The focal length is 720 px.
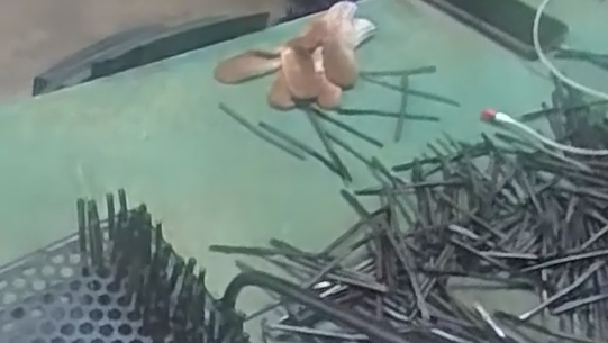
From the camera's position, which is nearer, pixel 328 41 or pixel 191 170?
pixel 191 170

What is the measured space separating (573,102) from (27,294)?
1.807 feet

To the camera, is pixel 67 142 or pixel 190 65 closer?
pixel 67 142

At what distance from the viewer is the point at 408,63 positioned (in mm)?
738

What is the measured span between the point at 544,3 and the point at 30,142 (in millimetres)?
541

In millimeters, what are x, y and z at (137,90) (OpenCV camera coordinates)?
(-153, -74, 651)

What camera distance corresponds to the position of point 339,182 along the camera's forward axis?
1.973 ft

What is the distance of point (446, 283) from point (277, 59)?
28.4 centimetres

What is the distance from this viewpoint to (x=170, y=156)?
0.613m

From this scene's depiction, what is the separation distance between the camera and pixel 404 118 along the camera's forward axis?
671 millimetres

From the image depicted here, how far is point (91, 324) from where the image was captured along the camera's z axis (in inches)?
15.34

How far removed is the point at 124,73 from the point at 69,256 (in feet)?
0.935

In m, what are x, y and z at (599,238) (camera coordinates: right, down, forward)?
(0.234, 0.054, 0.581)

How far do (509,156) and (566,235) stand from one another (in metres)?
0.095

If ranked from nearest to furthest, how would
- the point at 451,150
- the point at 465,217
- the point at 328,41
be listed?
the point at 465,217 < the point at 451,150 < the point at 328,41

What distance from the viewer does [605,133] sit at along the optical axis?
2.235 feet

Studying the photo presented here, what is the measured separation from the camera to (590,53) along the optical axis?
2.561 feet

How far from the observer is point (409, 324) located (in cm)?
50.6

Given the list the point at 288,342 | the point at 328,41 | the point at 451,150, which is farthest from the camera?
the point at 328,41

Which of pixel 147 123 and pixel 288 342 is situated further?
pixel 147 123

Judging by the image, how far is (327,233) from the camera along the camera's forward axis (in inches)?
21.69

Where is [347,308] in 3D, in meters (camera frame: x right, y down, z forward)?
(0.031, 0.097, 0.510)

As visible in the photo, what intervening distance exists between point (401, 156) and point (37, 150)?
0.312 meters
